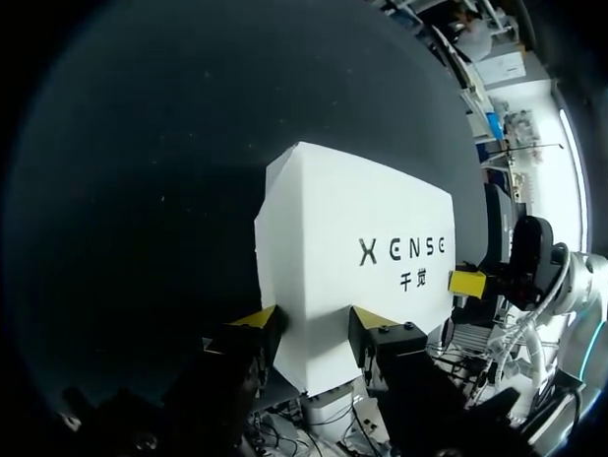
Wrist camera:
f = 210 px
The distance from the camera to the spot at pixel column 302, row 176 is 103 millimetres.
From the lens, the box at column 354, row 258 is about 116 millimetres away.
In camera coordinates, the spot at pixel column 170, row 112 has a depth of 100 millimetres.
Straight-line distance, the spot at pixel column 415, row 168 to the box at column 354, row 258: 180 millimetres.
Out of the spot at pixel column 254, row 186 and the spot at pixel column 415, row 168, the one further from the camera is the spot at pixel column 415, row 168.
The depth of the spot at pixel column 309, row 387 is 99 millimetres.
The camera is separated from the spot at pixel column 172, row 252 by 103 millimetres.
Measured from the camera, the spot at pixel column 333, row 57 is 171 millimetres away.
